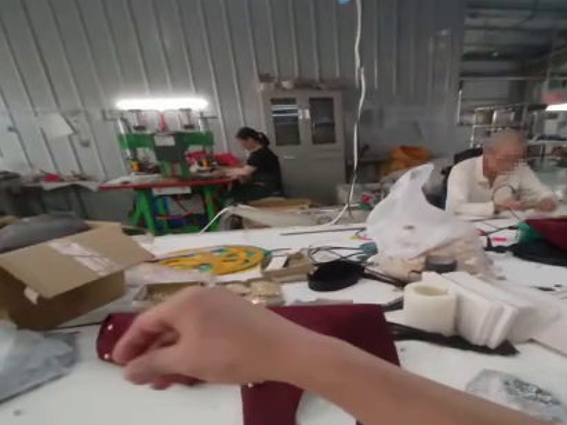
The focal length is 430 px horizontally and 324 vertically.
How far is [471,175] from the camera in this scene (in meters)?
2.085

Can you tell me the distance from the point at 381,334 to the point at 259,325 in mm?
526

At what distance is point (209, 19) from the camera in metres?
4.455

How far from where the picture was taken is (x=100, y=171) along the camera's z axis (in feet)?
18.073

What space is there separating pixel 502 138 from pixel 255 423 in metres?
1.852

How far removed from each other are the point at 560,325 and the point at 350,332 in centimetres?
42.3

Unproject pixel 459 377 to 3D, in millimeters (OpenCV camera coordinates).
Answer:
(289, 356, 629)

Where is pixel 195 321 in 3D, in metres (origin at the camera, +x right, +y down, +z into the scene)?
(-0.059, 0.099, 0.289)

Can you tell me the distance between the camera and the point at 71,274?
0.918m

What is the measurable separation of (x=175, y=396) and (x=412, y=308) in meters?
0.479

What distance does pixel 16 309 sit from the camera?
3.005ft

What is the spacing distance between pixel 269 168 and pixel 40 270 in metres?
3.509

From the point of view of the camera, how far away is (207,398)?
25.29 inches

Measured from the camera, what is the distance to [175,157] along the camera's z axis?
14.356 feet

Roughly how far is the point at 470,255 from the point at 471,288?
239 millimetres

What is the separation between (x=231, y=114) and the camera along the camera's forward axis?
4.736 meters

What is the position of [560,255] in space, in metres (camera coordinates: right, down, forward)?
(0.858, 0.170, 1.220)

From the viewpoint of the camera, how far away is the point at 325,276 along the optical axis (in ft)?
3.797
